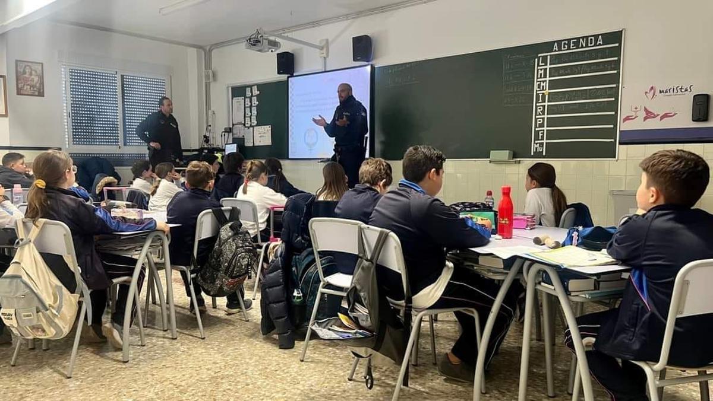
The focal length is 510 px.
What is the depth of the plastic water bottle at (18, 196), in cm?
394.9
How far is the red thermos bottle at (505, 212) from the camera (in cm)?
265.6
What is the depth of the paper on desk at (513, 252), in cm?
212.9
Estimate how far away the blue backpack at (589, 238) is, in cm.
225.0
